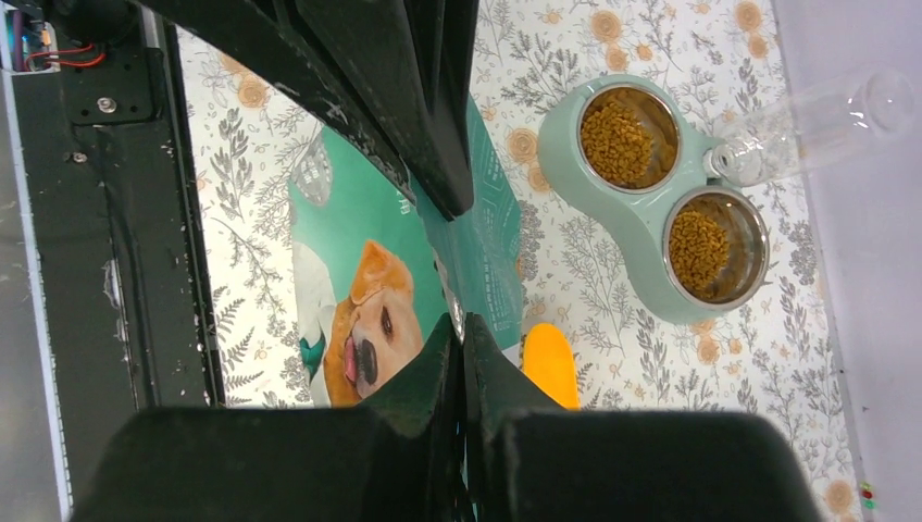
Report fingertip-to-orange scoop range.
Answer: approximately 33.5 centimetres
